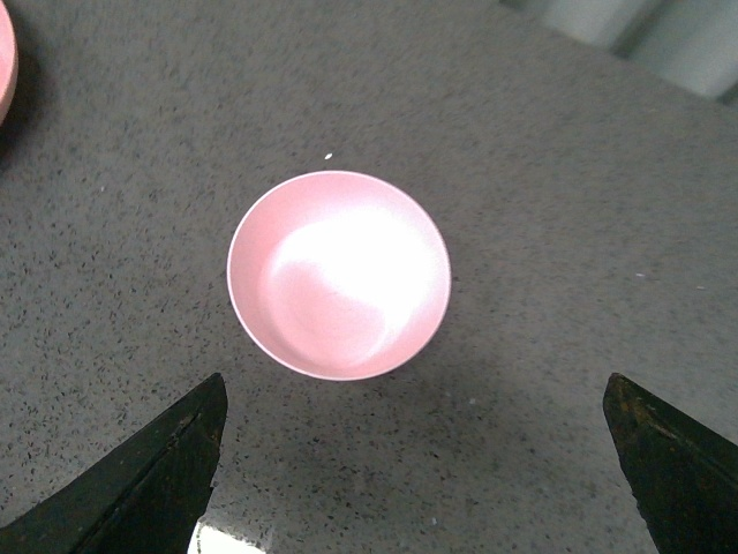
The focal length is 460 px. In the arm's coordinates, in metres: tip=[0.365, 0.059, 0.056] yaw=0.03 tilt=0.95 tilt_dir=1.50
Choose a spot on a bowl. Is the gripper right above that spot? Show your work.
Bowl: at (340, 274)
Where the gripper would land: (334, 444)
Error right in the image ≈ -0.001 m
Error up in the image ≈ 0.103 m
Image right, in the arm's axes = (cos(yaw), sin(yaw)) = (cos(0.03), sin(0.03)) = (1.000, 0.030)
Image up, in the arm's axes = (-sin(yaw), cos(yaw)) = (-0.030, 1.000)
Move = error right × image right + error up × image up = -0.001 × (1.000, 0.030) + 0.103 × (-0.030, 1.000) = (-0.004, 0.103) m
New position = tip + move = (0.365, 0.059) + (-0.004, 0.103) = (0.361, 0.162) m
Length of the move = √((-0.004)² + 0.103²) = 0.103 m
Lined up (within 0.02 m)? 0.103 ≥ 0.02, so no
